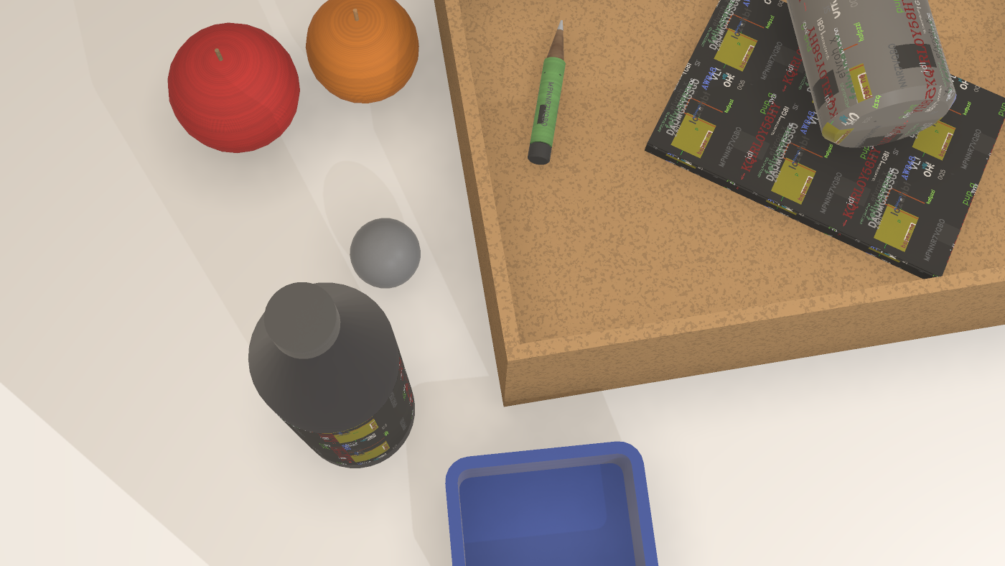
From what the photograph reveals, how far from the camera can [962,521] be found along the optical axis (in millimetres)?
633

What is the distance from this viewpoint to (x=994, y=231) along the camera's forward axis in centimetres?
68.4

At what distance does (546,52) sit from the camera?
717 millimetres

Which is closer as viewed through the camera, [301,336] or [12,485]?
[301,336]

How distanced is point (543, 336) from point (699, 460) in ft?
0.389

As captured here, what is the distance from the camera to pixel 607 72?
0.714 m

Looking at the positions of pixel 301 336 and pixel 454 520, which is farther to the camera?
pixel 454 520

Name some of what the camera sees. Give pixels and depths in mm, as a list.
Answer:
- marker (548,102): 690 mm

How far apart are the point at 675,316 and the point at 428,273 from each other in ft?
0.509

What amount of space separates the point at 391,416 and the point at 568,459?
0.356ft

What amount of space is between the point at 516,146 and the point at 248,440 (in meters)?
0.249

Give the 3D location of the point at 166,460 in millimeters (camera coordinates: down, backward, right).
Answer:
(105, -636, -198)

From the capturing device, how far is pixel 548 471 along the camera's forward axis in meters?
0.634

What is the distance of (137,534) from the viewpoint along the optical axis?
0.623 meters

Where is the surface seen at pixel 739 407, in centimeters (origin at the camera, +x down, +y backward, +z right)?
(7.5, -65.1, 14.3)

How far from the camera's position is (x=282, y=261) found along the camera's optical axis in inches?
26.53

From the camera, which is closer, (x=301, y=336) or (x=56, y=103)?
(x=301, y=336)

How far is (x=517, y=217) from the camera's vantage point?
682 mm
